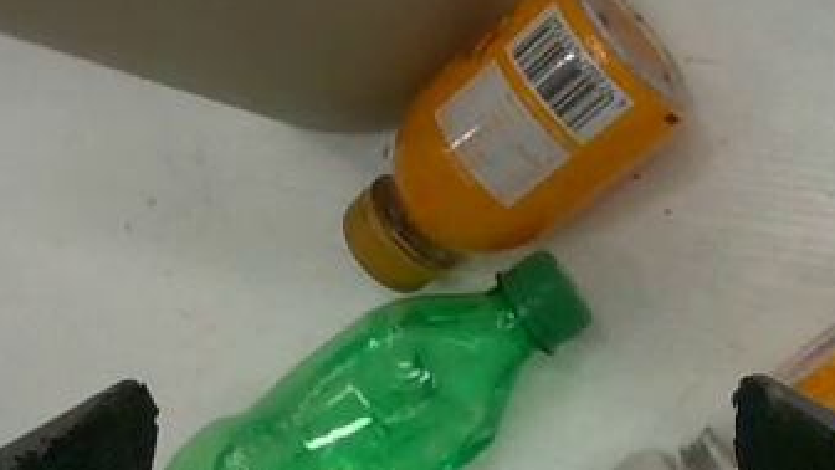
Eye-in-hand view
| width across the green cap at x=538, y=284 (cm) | 2 |
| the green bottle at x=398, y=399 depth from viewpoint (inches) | 13 |
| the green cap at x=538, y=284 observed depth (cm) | 31 |
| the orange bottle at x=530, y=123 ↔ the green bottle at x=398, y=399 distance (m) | 0.10 |
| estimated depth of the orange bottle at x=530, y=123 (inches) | 11 |
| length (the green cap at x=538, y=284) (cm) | 3 |
